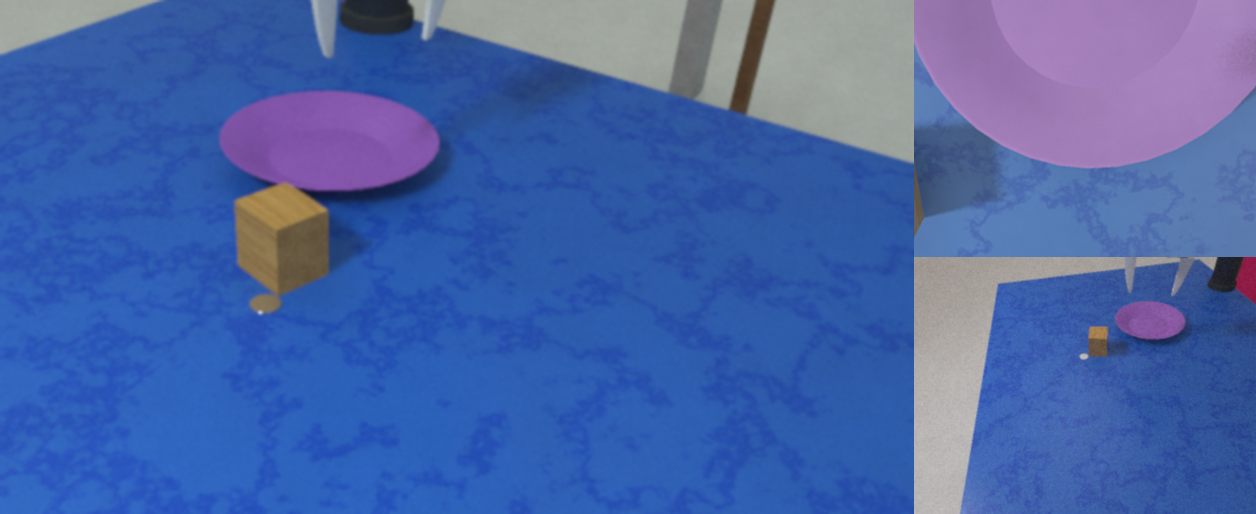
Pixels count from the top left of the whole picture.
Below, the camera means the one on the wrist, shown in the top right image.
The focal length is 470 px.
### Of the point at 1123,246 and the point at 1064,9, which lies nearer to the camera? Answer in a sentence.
Between the point at 1123,246 and the point at 1064,9, the one that comes first in depth is the point at 1064,9.

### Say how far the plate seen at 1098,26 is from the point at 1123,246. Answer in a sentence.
Measured in 3D, the distance from the plate seen at 1098,26 to the point at 1123,246 is 149 millimetres.

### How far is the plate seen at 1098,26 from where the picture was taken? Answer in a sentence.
The z-distance from the camera to the plate seen at 1098,26 is 263 millimetres.

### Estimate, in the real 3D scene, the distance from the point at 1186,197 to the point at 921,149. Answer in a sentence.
The vector from the point at 1186,197 to the point at 921,149 has a length of 171 millimetres.

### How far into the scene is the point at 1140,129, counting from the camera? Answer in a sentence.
From the viewpoint of this photo, the point at 1140,129 is 273 millimetres away.

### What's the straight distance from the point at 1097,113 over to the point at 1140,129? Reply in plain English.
Straight-line distance, the point at 1097,113 to the point at 1140,129: 26 millimetres.

